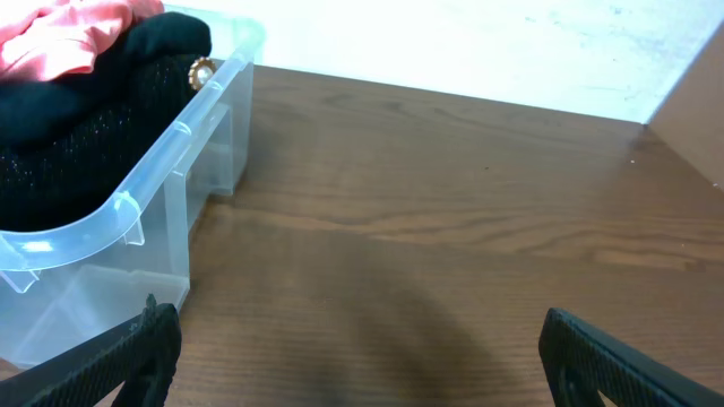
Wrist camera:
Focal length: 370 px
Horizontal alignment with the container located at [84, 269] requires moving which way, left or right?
I'm going with left.
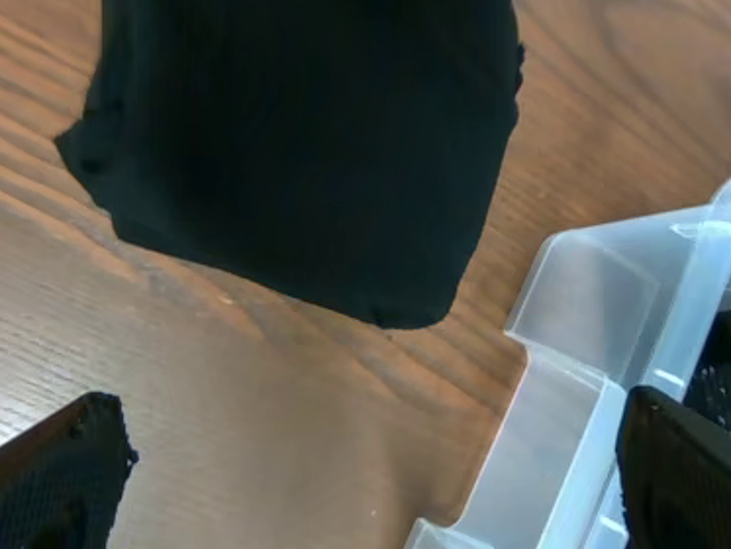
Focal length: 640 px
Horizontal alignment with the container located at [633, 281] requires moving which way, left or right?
I'm going with right.
